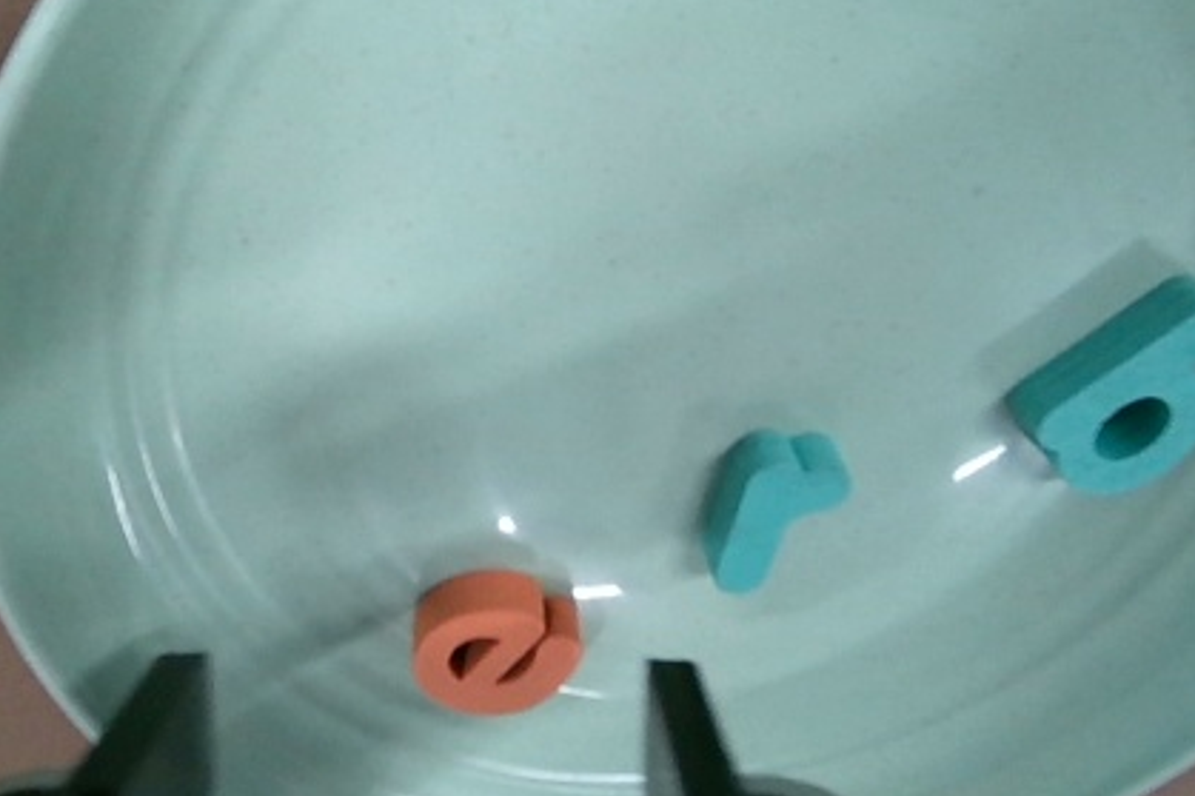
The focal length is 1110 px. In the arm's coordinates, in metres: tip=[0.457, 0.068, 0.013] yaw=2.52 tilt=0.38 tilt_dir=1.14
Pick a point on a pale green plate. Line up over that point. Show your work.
Pale green plate: pixel (660, 35)
Going straight down, the gripper lands at: (431, 667)
Gap right in the picture ≈ 0.031 m
Gap up in the picture ≈ 0.096 m
Picture right, in the arm's axes = (cos(yaw), sin(yaw)) = (cos(2.52), sin(2.52)) = (-0.813, 0.582)
Picture up, in the arm's axes = (-sin(yaw), cos(yaw)) = (-0.582, -0.813)
Move = gap right × picture right + gap up × picture up = 0.031 × (-0.813, 0.582) + 0.096 × (-0.582, -0.813) = (-0.081, -0.060) m
Target = tip + move = (0.457, 0.068) + (-0.081, -0.060) = (0.376, 0.008) m
Distance to move = √((-0.081)² + (-0.060)²) = 0.101 m
Already lined up (within 0.02 m)? 0.101 ≥ 0.02, so no
